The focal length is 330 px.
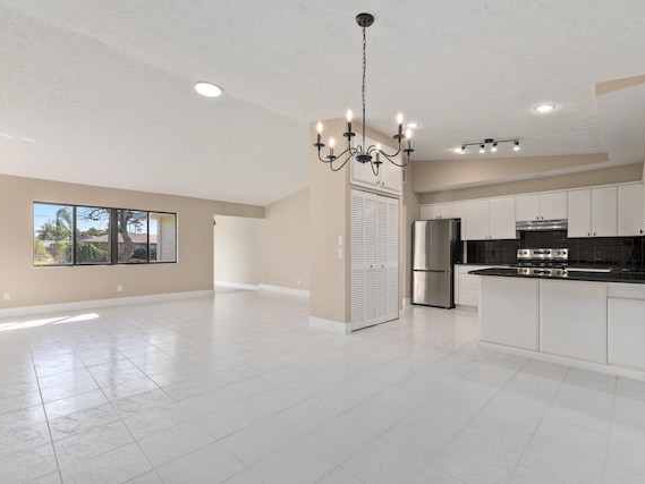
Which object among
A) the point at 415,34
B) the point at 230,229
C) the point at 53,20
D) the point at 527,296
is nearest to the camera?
the point at 415,34

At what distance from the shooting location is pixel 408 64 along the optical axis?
2.87 meters

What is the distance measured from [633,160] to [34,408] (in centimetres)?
752

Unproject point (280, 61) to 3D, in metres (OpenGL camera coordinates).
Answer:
(-0.37, 1.62, -3.03)

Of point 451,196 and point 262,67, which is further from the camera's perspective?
point 451,196

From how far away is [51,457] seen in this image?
1.93 metres

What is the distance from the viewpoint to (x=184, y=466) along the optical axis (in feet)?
5.96

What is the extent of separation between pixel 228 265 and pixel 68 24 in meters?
8.59

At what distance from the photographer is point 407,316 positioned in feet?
18.3

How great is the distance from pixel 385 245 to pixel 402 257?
69cm

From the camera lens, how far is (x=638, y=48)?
7.79 feet

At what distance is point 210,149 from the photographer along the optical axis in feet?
18.7

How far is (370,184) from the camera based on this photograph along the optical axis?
4.84 m

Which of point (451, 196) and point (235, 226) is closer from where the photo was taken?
point (451, 196)

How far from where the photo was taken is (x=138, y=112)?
4.42 m

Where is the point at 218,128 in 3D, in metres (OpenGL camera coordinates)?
(-1.54, 1.68, -5.02)

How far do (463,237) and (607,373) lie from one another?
3686 mm

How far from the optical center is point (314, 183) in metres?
4.87

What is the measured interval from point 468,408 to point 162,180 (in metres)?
6.65

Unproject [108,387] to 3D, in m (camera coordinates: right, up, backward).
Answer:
(-1.80, -1.22, -2.89)

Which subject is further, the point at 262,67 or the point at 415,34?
the point at 262,67

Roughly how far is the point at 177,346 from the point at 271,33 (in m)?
3.47

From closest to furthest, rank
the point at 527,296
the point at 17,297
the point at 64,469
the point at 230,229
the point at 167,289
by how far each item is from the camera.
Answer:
1. the point at 64,469
2. the point at 527,296
3. the point at 17,297
4. the point at 167,289
5. the point at 230,229
